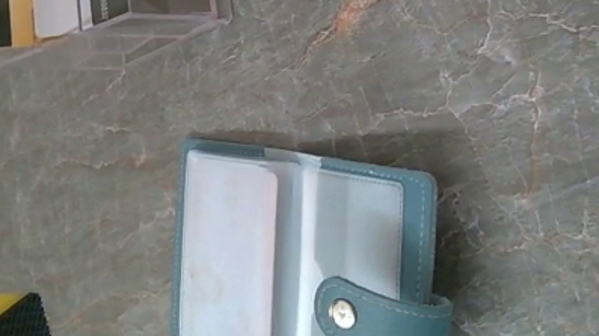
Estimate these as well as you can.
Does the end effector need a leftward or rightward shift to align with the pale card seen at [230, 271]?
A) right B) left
B) left
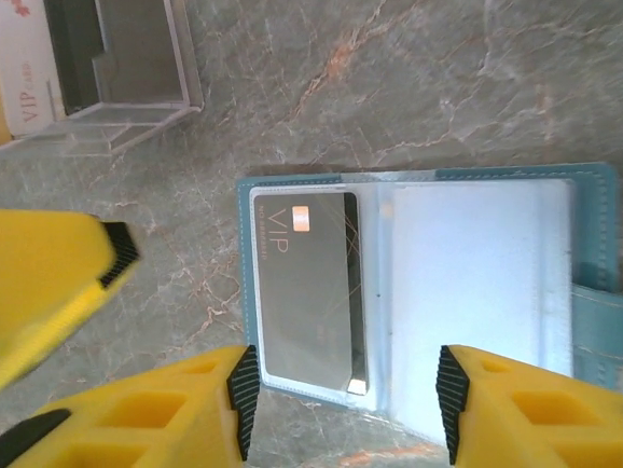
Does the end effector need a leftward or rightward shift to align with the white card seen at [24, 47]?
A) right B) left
B) left
